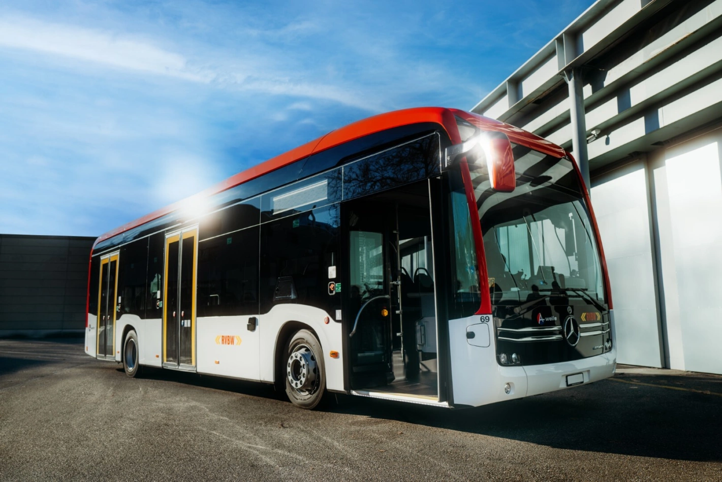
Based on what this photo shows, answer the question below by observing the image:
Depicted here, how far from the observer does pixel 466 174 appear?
5.14 m

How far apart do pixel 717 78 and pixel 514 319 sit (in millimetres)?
7185

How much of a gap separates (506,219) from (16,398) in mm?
7727

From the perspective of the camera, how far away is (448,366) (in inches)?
196

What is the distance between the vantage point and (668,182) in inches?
431

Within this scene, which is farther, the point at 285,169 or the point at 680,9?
the point at 680,9

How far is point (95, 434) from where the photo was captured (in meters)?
5.73

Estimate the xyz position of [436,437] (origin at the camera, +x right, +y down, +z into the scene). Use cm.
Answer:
(71, 185, 523)

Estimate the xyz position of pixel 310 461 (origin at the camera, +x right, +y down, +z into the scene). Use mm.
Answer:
(-409, 1796, 4508)

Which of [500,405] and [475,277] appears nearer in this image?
[475,277]

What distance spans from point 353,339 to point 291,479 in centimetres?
218

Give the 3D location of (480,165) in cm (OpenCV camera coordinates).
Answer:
(114, -72, 529)

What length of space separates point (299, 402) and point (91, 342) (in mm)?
8947

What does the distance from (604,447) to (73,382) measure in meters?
9.27

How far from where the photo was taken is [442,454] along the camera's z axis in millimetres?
4602

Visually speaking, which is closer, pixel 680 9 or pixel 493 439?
pixel 493 439

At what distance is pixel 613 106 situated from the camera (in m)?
11.5

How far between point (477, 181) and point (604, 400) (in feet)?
12.1

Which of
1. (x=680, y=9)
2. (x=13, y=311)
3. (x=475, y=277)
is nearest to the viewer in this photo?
(x=475, y=277)

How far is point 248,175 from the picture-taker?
8.34 meters

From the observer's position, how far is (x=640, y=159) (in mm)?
11602

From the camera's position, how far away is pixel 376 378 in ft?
20.7

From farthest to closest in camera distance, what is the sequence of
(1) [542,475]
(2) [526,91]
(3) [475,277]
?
(2) [526,91] → (3) [475,277] → (1) [542,475]
